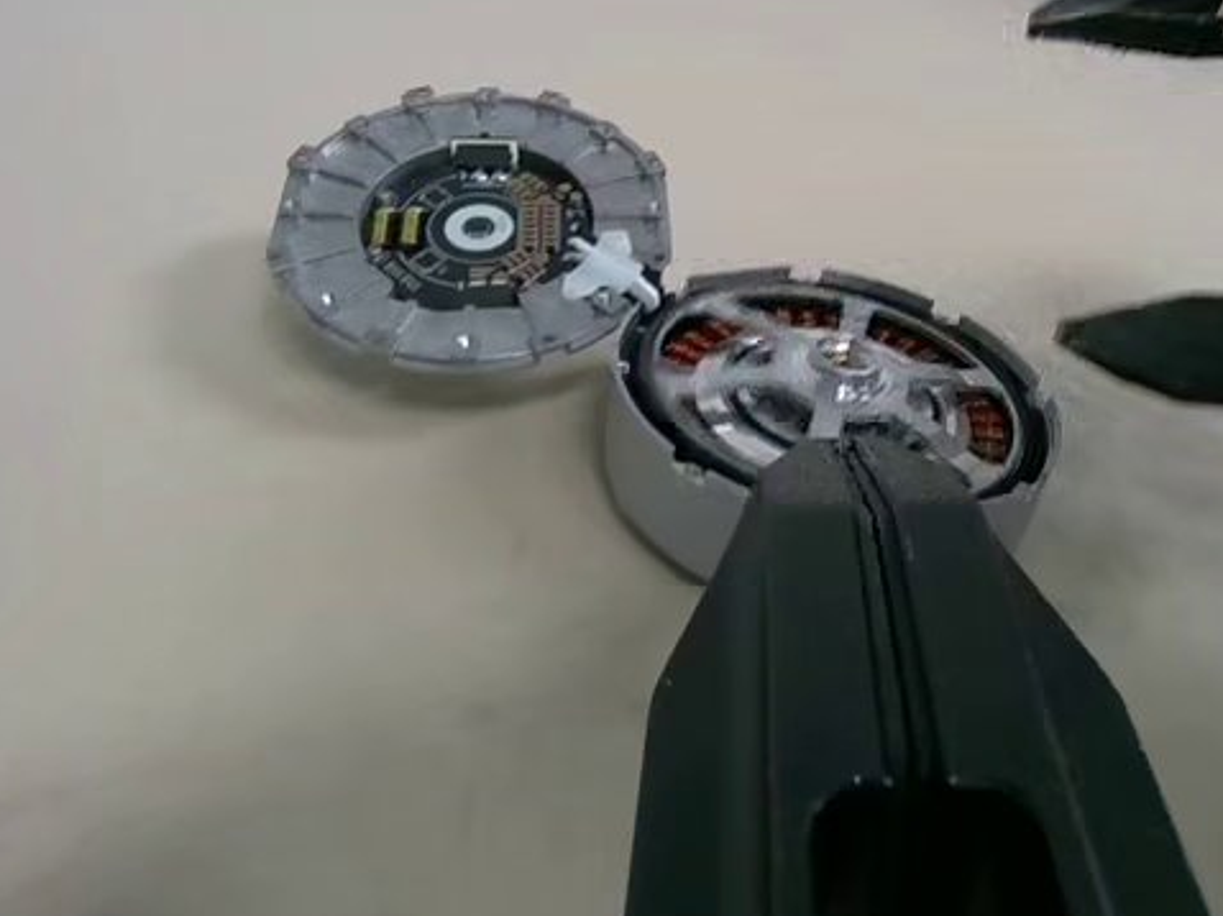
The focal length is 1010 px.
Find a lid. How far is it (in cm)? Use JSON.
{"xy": [477, 229], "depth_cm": 22.9}
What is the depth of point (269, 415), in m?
0.211
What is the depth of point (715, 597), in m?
0.076
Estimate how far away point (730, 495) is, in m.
0.176
